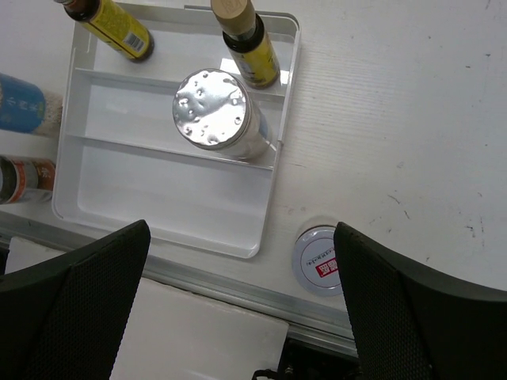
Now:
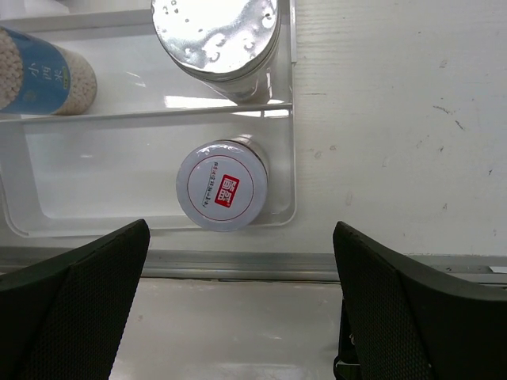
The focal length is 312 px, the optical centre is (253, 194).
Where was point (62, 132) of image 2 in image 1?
[109, 150]
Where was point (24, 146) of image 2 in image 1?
[80, 153]
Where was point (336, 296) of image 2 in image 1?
[280, 331]
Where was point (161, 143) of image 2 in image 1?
[175, 174]
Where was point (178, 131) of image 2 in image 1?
[189, 169]
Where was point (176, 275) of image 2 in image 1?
[159, 279]
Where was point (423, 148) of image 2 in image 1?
[374, 226]
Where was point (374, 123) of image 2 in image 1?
[338, 198]
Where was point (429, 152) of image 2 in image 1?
[379, 231]
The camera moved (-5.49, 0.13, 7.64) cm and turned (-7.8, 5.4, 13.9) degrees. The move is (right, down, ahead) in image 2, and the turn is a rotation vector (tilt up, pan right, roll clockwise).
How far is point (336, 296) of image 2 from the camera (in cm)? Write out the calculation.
Match in image 1: (280, 331)
Lens distortion: small
Corrected for the turn = (280, 331) rotated by (7.8, -5.4, -13.9) degrees = (276, 276)
Shift in x = 276 - 336 = -60 px
Pixels from centre = 276 - 253 = 23 px
Depth = (focal length · move right - pixels from centre · move ahead) / shift = (312 · (-5.49) - 23 · 7.64) / (-60) = (-1712.88 - 175.72) / (-60) = -1888.6 / (-60) = 31.5 cm
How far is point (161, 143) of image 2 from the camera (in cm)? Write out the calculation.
Match in image 1: (175, 174)
Lens distortion: small
Corrected for the turn = (175, 174) rotated by (7.8, -5.4, -13.9) degrees = (134, 154)
Shift in x = 134 - 161 = -27 px
Pixels from centre = 134 - 253 = -119 px
Depth = (focal length · move right - pixels from centre · move ahead) / shift = (312 · (-5.49) - (-119) · 7.64) / (-27) = (-1712.88 - (-909.16)) / (-27) = -803.72 / (-27) = 29.8 cm
